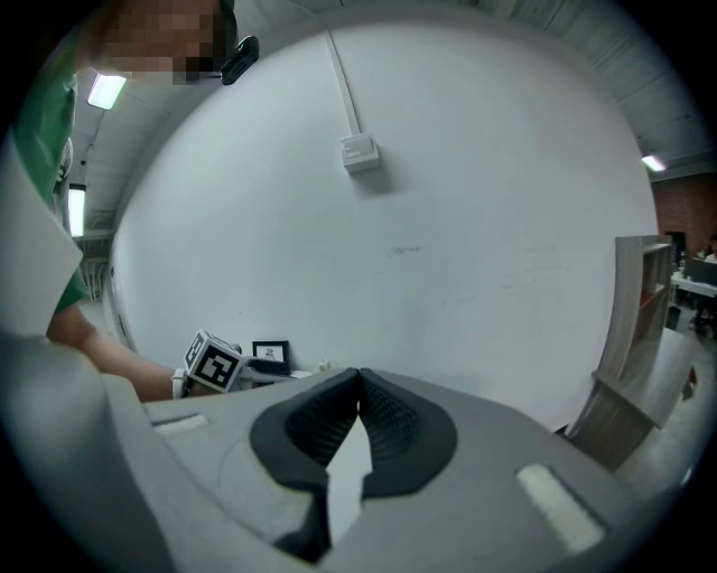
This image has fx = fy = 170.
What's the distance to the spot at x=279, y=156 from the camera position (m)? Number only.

0.425

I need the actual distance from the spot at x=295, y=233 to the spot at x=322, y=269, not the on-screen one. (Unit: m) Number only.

0.131

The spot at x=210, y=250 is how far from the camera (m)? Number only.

0.522

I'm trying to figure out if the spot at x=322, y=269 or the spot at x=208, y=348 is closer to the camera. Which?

spot at x=208, y=348

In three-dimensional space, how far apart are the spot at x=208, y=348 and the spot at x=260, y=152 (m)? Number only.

0.598

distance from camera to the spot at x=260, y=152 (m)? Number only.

0.432

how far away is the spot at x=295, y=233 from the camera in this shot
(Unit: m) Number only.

0.452

